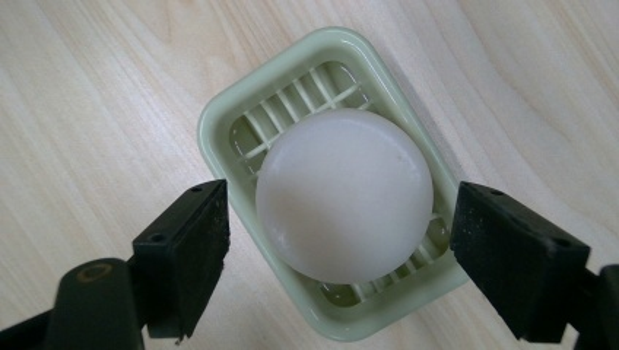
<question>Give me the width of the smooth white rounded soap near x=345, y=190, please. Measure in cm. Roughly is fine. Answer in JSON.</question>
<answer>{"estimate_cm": 6}</answer>
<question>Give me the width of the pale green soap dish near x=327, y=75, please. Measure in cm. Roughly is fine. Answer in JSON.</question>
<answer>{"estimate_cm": 9}</answer>
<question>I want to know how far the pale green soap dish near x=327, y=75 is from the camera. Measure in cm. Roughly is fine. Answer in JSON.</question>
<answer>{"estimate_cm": 15}</answer>
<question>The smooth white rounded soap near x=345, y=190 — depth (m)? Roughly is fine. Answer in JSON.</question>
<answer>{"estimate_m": 0.11}</answer>
